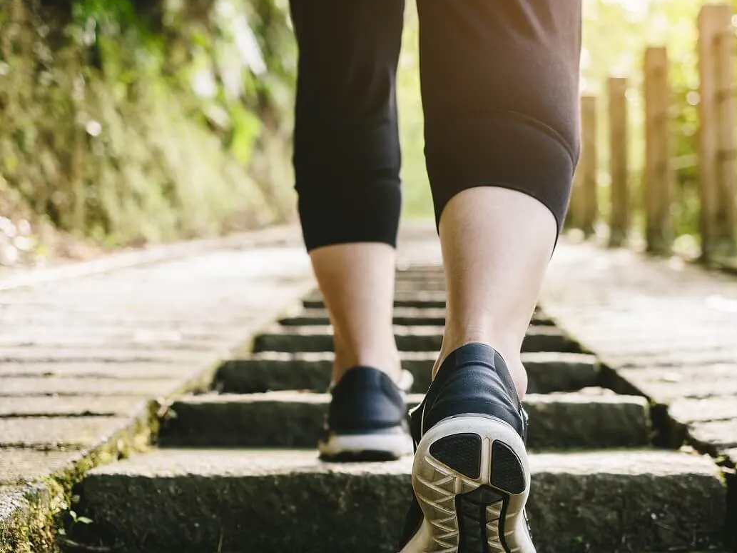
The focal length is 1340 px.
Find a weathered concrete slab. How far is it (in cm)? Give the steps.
Location: (312, 409)
Edge pixels: (165, 422), (648, 426)
Size in pixels = sqrt((648 - 165)^2 + (426 - 422)^2) = 483 px
Physical size ≈ 54.5 cm
Distance from the camera = focal length * physical size / size in pixels = 1340 * 54.5 / 483 = 151.2 cm
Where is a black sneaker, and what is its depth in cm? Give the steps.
Location: (365, 419)
Edge pixels: (354, 461), (378, 370)
Size in pixels = sqrt((378 - 354)^2 + (461 - 370)^2) = 94 px
Physical size ≈ 8.9 cm
Distance from the camera = focal length * physical size / size in pixels = 1340 * 8.9 / 94 = 126.9 cm
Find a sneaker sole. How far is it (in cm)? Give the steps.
Location: (367, 446)
Edge pixels: (318, 451), (412, 443)
Size in pixels = sqrt((412 - 318)^2 + (451 - 443)^2) = 94 px
Physical size ≈ 9.0 cm
Distance from the camera = focal length * physical size / size in pixels = 1340 * 9.0 / 94 = 128.3 cm
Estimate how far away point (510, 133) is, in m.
1.059
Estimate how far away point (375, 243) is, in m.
1.285
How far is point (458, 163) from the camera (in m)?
1.066
